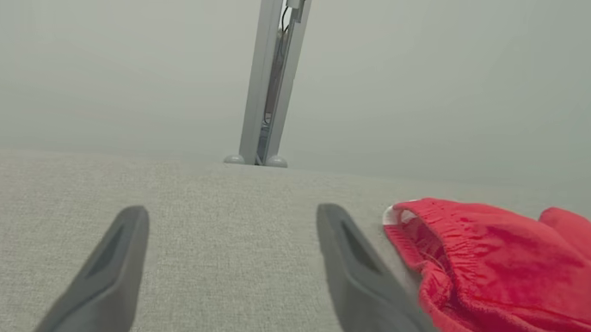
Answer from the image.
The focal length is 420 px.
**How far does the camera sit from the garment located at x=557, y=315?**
26.0 cm

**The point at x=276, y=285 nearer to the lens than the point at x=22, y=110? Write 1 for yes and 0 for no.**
1

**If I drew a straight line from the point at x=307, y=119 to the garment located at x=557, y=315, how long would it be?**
51.6 cm

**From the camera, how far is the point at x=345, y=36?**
67.2 cm

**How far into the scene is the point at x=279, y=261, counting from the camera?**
29.0 cm

